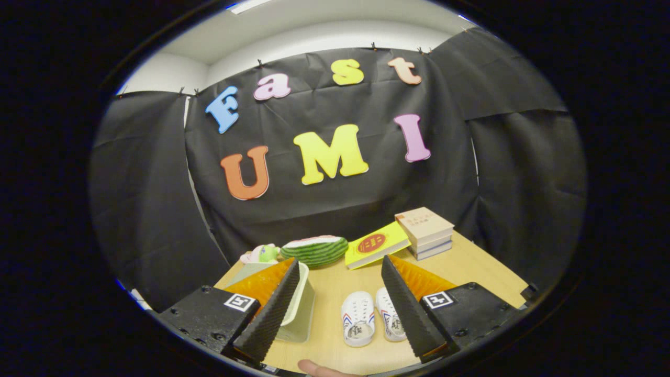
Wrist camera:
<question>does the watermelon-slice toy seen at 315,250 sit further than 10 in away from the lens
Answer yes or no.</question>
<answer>Yes.</answer>
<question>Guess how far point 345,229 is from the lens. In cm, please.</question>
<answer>86 cm, roughly.</answer>
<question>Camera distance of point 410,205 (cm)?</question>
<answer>Depth: 82 cm.</answer>
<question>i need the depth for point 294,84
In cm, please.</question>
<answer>Roughly 72 cm.</answer>
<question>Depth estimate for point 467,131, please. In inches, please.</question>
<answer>It's about 28 in away.</answer>
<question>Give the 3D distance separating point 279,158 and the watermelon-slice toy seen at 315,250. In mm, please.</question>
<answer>About 525 mm.</answer>
